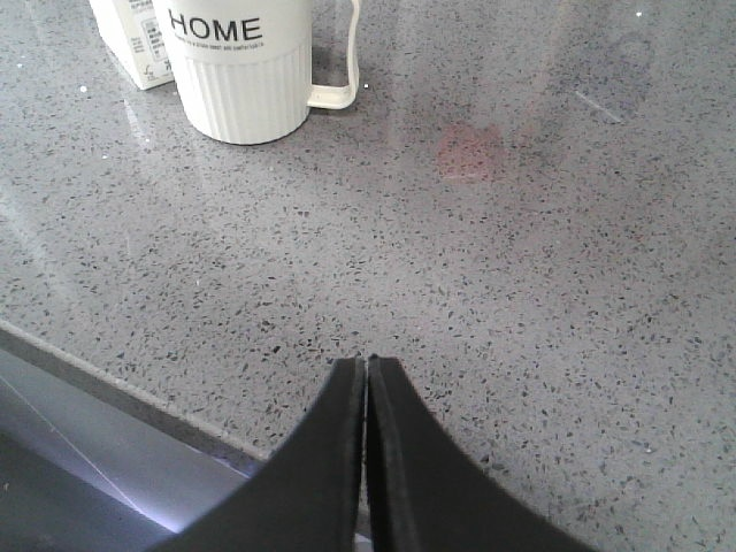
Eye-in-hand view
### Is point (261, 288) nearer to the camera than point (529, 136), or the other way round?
Between point (261, 288) and point (529, 136), the nearer to the camera turns out to be point (261, 288).

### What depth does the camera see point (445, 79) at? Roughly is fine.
Point (445, 79) is at a depth of 37 cm.

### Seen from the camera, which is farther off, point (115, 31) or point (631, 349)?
Between point (115, 31) and point (631, 349), the object deeper in the scene is point (115, 31).

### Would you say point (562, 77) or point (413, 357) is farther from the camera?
In this photo, of point (562, 77) and point (413, 357), the more distant one is point (562, 77).

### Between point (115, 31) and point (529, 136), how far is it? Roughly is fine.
Taking depth into account, point (529, 136) and point (115, 31) are 25 cm apart.

